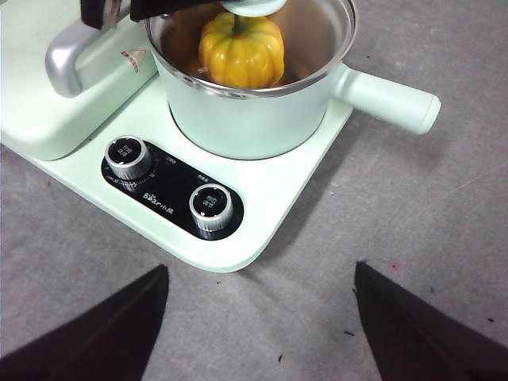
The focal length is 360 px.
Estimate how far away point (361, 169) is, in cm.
38.4
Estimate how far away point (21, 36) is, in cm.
33.5
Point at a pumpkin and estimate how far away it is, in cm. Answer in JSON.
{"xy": [240, 48], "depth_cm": 31.3}
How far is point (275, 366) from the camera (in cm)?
29.3
